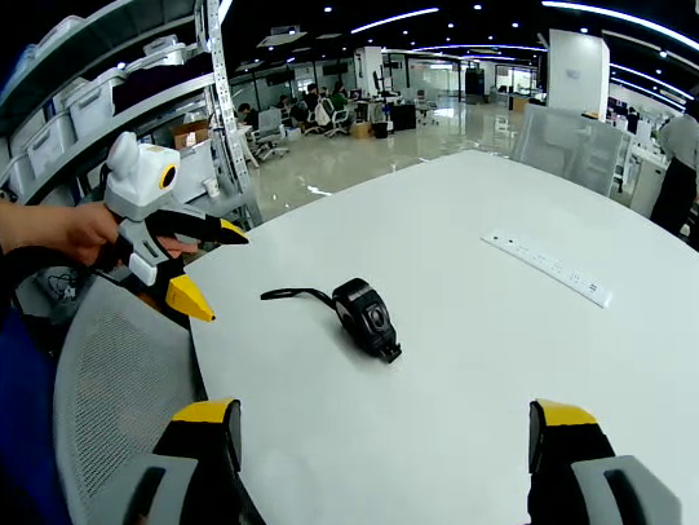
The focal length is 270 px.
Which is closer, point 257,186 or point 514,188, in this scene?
point 514,188

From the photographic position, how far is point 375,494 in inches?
8.00

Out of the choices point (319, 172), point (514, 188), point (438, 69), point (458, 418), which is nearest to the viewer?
point (458, 418)

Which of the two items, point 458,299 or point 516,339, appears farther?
point 458,299

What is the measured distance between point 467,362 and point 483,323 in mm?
71

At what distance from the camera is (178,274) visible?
210mm

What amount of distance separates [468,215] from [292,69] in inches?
255.30

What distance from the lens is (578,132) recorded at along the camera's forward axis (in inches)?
26.75

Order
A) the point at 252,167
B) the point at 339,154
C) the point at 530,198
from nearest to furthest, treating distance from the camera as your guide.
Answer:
the point at 530,198
the point at 339,154
the point at 252,167

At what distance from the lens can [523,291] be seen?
0.379 meters

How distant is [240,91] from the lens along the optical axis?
4.714 meters

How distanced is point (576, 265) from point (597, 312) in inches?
4.81

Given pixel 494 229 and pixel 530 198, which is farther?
pixel 530 198

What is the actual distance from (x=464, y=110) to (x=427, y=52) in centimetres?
184.8

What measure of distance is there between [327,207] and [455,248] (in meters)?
0.367

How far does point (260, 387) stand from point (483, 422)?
285 mm

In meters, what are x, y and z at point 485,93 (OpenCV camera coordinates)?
(3.048, -4.040, 4.981)

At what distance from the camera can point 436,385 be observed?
0.293 meters

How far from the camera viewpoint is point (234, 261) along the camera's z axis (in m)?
0.592

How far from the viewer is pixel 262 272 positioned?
1.771 feet

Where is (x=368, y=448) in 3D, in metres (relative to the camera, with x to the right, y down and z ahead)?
(0.017, 0.200, 0.248)

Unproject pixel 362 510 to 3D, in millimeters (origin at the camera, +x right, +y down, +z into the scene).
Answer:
(5, 246, 191)

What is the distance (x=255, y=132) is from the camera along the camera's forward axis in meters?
4.498
